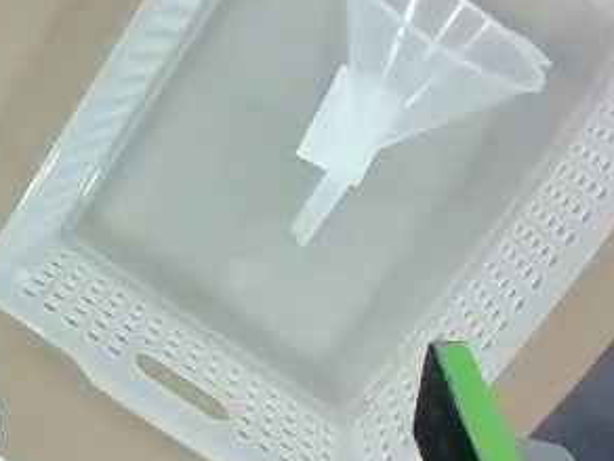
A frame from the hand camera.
distance camera the surface at (377, 179)
Answer in centimetres. No need to be exact. Leave out the unit.
38

Compute the norm of the vector from the surface at (32, 371) to the surface at (377, 179). Answer in centimetres. No need to be exact. Leave out the unit.
22

More than 20 cm between the camera and the surface at (598, 68)? (yes/no)
yes

Can you tell how far the surface at (305, 392) is from the camera? Answer in centimetres. No need to be exact. Leave out the unit.
41

please estimate depth for the surface at (74, 173)
Answer in centimetres. No need to be exact. Leave out the unit.
34

What's nearer the camera in this picture, the surface at (444, 390) or the surface at (497, 68)?
surface at (444, 390)

Work out how far the surface at (32, 371) is from the camera's viewpoint. Answer in centimetres. No need to be exact. Leave out the unit.
41

Taking depth into account, what's the distance between the surface at (497, 68) and the surface at (305, 392)? Answer in centimetres. No need to be exact. Leave out the unit.
20

